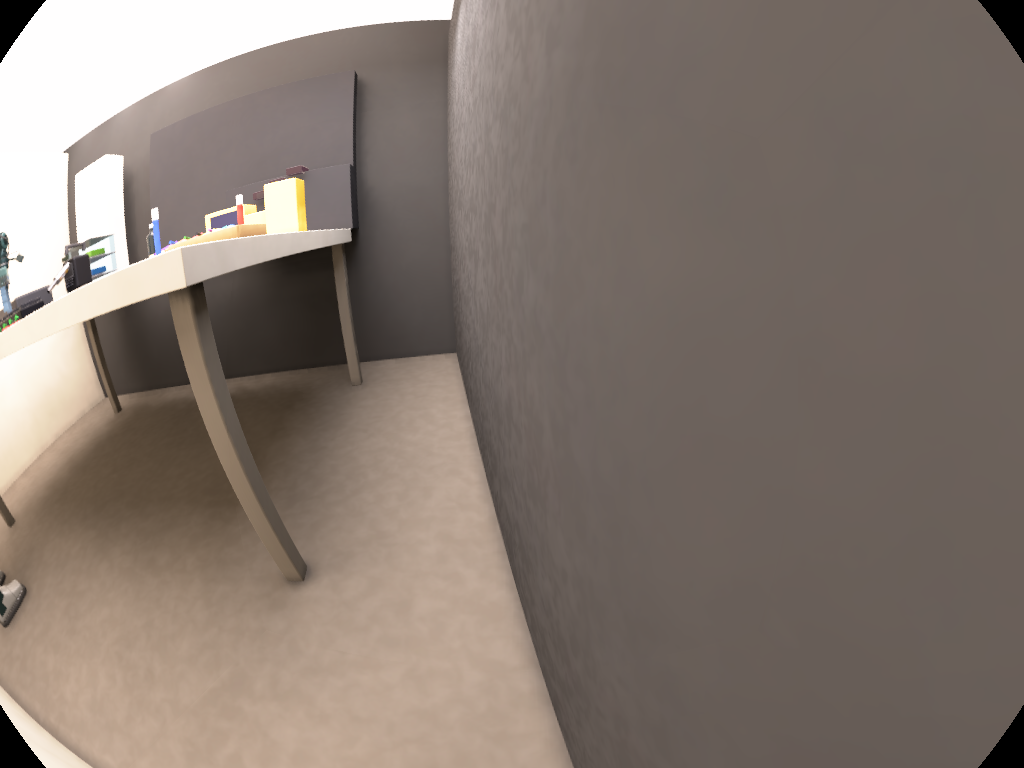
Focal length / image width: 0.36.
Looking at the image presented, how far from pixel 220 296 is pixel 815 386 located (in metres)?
2.35

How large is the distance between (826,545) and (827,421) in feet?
0.12

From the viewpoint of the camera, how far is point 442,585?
0.71m

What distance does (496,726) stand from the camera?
422mm

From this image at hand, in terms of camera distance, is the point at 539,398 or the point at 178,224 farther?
the point at 178,224

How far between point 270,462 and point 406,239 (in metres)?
1.25

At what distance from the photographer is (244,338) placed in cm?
170.6

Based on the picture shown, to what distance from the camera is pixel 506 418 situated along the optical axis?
60.2cm

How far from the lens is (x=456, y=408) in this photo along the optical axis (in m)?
1.46

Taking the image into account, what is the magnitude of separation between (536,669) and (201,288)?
882mm

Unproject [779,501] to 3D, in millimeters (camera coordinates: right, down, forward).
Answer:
(89, 39, 93)

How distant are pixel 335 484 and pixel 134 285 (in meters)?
0.82

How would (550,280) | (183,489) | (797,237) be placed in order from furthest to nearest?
(183,489) → (550,280) → (797,237)

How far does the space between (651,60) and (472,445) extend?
117.9 centimetres

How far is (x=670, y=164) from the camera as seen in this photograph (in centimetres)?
12.7

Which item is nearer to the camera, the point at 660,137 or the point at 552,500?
the point at 660,137

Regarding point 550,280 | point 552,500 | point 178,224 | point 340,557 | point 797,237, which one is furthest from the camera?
point 178,224

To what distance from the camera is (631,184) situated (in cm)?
16.0

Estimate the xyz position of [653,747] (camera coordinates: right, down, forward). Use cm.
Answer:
(10.0, 25.6, 15.0)

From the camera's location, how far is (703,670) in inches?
4.77

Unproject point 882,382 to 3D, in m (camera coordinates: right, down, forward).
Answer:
(0.092, 0.000, 0.057)

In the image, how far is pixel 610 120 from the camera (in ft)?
0.54
